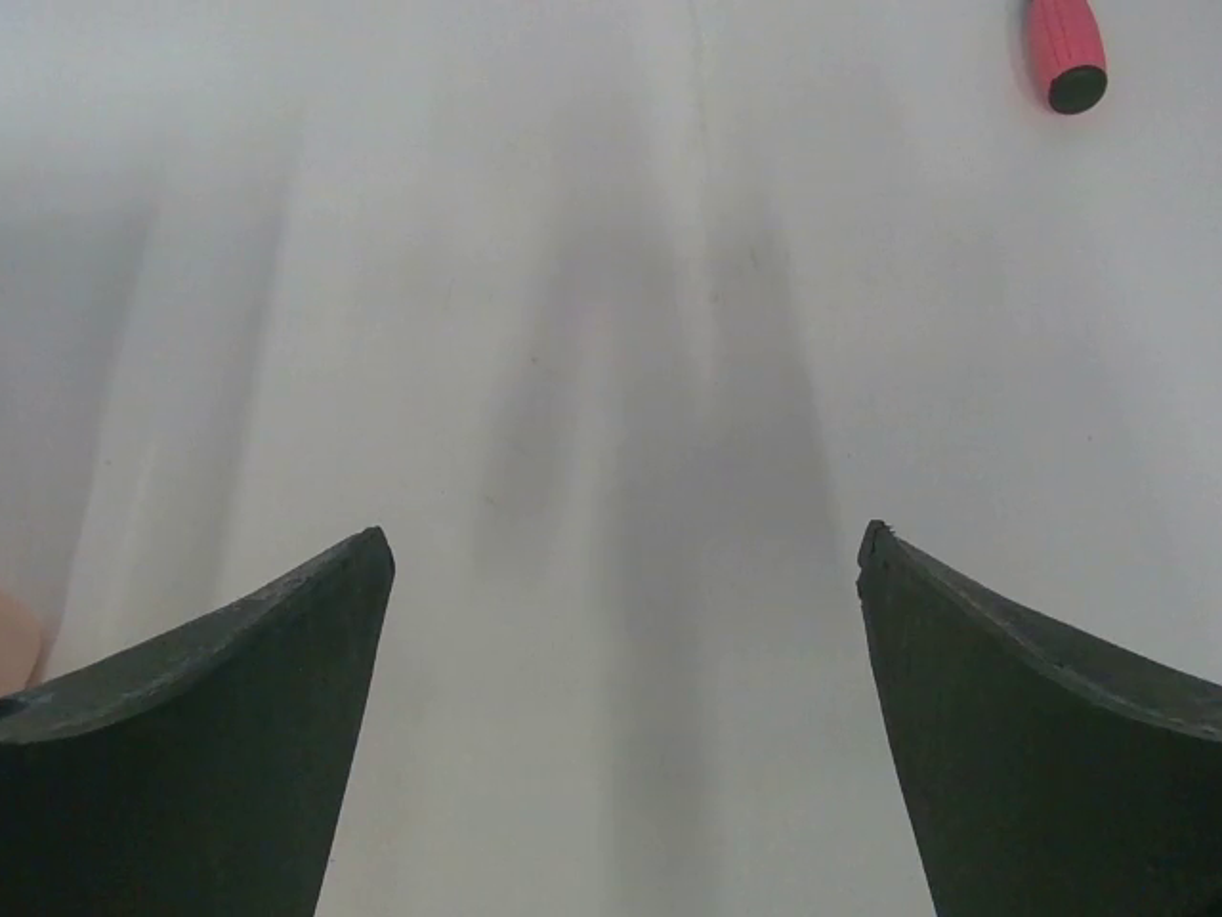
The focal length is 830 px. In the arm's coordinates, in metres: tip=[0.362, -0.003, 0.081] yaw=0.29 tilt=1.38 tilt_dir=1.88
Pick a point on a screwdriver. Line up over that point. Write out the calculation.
Screwdriver: pixel (1074, 62)
Spot straight below the gripper: (660, 658)
Offset right in the picture ≈ 0.150 m
Offset up in the picture ≈ 0.197 m
Picture right, in the arm's axes = (cos(yaw), sin(yaw)) = (cos(0.29), sin(0.29)) = (0.958, 0.286)
Picture up, in the arm's axes = (-sin(yaw), cos(yaw)) = (-0.286, 0.958)
Move = offset right * picture right + offset up * picture up = 0.150 * (0.958, 0.286) + 0.197 * (-0.286, 0.958) = (0.087, 0.232) m
Target = tip + move = (0.362, -0.003) + (0.087, 0.232) = (0.449, 0.229) m
Distance to move = sqrt(0.087^2 + 0.232^2) = 0.248 m
Already lined up (within 0.02 m)? 0.248 >= 0.02, so no
